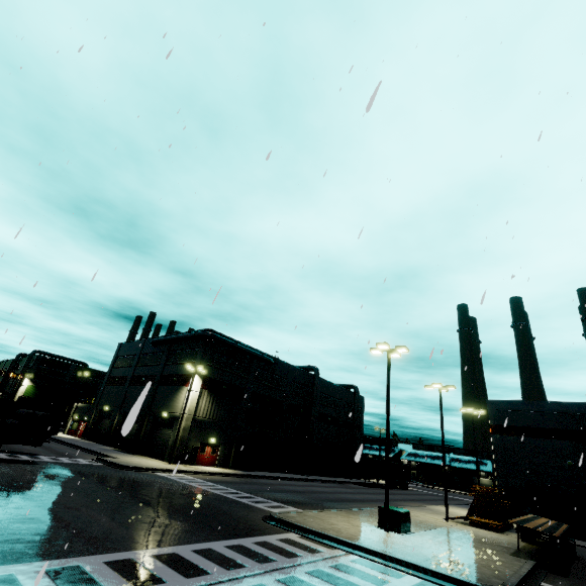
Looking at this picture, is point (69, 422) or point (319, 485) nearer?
point (319, 485)

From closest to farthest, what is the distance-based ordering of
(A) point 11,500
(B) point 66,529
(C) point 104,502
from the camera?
1. (B) point 66,529
2. (A) point 11,500
3. (C) point 104,502

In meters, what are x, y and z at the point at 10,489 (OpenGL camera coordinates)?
(-12.51, -8.85, -14.41)

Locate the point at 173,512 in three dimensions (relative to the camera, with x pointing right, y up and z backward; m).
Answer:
(-5.50, -10.25, -14.93)

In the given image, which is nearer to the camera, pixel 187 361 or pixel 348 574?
pixel 348 574

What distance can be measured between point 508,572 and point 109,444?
150 feet

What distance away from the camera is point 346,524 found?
668 inches

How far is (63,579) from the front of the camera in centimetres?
737

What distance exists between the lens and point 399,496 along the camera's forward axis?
1640 inches

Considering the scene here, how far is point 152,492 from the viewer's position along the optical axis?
18751 mm

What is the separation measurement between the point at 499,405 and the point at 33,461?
41.7m

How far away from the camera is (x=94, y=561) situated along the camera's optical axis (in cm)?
856

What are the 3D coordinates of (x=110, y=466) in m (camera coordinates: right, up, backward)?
(-14.81, -14.34, -26.38)

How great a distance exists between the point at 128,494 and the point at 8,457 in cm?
1290

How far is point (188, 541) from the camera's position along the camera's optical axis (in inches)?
447

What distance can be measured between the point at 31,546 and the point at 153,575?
3.62m

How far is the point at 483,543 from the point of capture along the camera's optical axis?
18.2m

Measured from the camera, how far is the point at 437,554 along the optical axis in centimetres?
1394

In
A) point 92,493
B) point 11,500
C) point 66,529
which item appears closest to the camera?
point 66,529

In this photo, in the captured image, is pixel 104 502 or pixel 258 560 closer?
pixel 258 560

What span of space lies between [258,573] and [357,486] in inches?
1719

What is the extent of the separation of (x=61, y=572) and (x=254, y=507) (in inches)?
527

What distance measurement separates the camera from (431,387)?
28341mm
